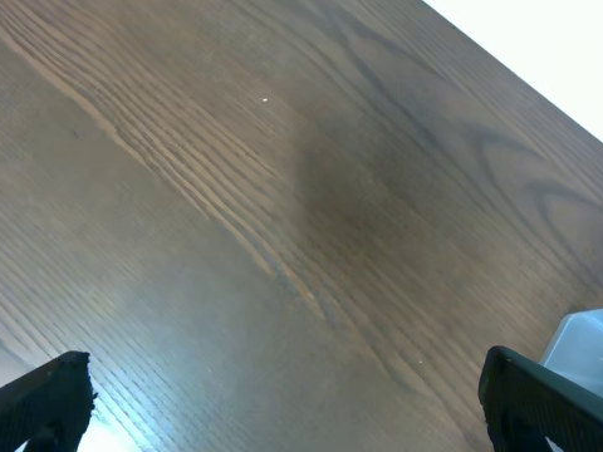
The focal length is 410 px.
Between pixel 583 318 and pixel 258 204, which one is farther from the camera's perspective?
pixel 583 318

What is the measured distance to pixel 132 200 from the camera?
0.365 meters

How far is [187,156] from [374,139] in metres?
0.189

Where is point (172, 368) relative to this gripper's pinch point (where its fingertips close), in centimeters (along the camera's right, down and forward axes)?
(-10.3, 8.7, 24.4)

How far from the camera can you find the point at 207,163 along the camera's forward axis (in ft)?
1.266

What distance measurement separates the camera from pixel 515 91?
468mm

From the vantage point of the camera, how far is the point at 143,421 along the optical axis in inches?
12.83

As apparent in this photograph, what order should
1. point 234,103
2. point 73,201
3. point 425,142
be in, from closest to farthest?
point 73,201 → point 234,103 → point 425,142

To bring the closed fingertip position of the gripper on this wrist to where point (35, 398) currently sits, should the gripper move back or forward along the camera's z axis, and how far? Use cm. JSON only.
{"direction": "back", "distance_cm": 2.3}

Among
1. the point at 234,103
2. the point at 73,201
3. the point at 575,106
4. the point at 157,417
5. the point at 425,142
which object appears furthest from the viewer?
the point at 575,106

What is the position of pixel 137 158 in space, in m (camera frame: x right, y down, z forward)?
(-0.154, -0.063, 0.374)

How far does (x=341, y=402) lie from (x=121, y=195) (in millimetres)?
270

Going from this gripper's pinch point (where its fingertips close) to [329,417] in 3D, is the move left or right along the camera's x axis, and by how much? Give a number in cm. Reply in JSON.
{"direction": "right", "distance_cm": 3.1}

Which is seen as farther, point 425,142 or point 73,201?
point 425,142

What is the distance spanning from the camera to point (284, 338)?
36.2 cm

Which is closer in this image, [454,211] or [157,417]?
[157,417]

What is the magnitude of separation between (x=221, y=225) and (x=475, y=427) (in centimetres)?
29.5

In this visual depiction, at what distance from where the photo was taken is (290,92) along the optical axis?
41.9 centimetres

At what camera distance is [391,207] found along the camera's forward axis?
41.0 centimetres

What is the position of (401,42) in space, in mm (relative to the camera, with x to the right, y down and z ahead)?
(110, -204, 457)

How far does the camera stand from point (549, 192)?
44.6 cm

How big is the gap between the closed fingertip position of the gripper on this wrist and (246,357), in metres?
0.272

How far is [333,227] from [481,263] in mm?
153

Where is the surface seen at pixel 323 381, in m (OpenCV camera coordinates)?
(0.019, 0.136, 0.360)

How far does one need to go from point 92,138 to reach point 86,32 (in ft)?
0.384

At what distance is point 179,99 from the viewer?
15.57 inches

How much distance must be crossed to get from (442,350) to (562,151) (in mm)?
262
